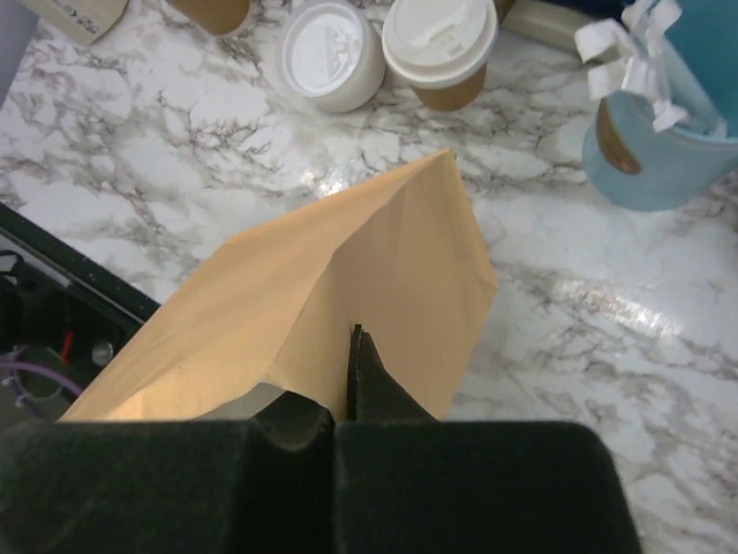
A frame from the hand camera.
how far away is pixel <607, 203> from the camera in this shot
Measure in mm.
Answer: The camera sees pixel <607, 203> at a depth of 389 mm.
how far away is pixel <663, 143> from the camera in this shot
Measure in mm.
Answer: The camera sees pixel <663, 143> at a depth of 258 mm.
how far away is pixel <720, 458> from the camera in this shot
Measure in mm.
Answer: The camera sees pixel <720, 458> at a depth of 351 mm.
how far away is pixel <614, 332> from the camera in this shot
Measure in mm.
Answer: The camera sees pixel <614, 332> at a depth of 380 mm.
how far away is pixel <260, 189> from the camera in this shot
Measure in mm.
Answer: The camera sees pixel <260, 189> at a depth of 490 mm.
how far away is pixel <44, 291> from the camera in this shot
Measure in mm.
Answer: The camera sees pixel <44, 291> at a depth of 528 mm.
